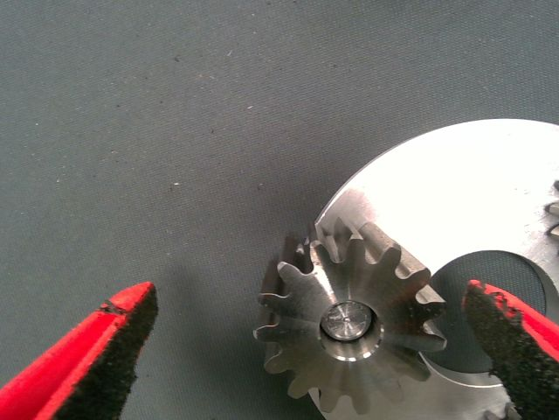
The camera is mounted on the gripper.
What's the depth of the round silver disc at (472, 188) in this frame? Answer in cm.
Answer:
11.0
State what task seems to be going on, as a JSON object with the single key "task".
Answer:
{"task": "picking up or placing a metal gear on a round metal plate with a gripper"}
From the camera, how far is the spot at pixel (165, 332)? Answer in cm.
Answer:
12.8
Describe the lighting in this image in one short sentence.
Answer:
The light is fairly even, with bright reflections on the metal and soft shadows on the dark surface.
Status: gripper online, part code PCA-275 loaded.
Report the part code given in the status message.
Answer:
The part code is PCA-275.
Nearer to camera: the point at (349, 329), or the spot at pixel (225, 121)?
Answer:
point at (349, 329)
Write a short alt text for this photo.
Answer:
A toothed metal gear sits at the edge of a shiny silver plate on a dark surface, with two red and black gripper fingers in view.
